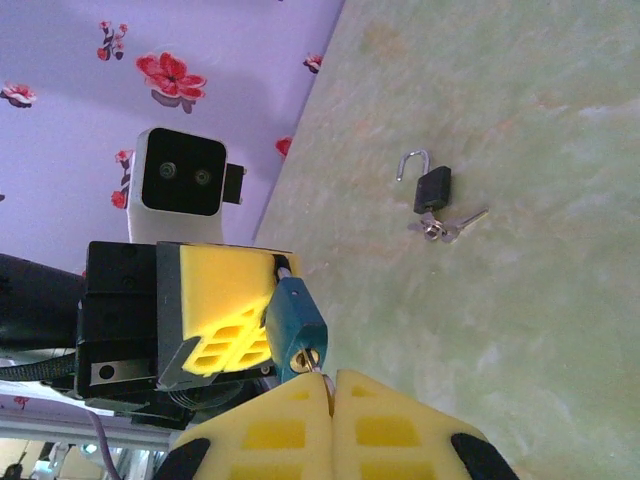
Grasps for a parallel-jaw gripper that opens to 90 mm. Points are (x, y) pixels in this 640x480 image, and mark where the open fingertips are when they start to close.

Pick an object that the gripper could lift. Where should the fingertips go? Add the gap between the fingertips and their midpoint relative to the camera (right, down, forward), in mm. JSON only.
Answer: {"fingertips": [[412, 211], [462, 196]], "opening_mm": 52, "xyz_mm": [84, -27, 291]}

